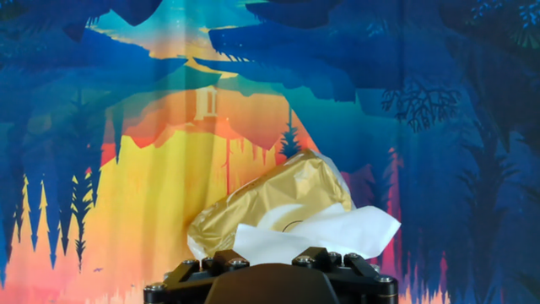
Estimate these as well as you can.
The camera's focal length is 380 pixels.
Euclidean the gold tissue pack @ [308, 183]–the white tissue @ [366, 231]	63 millimeters
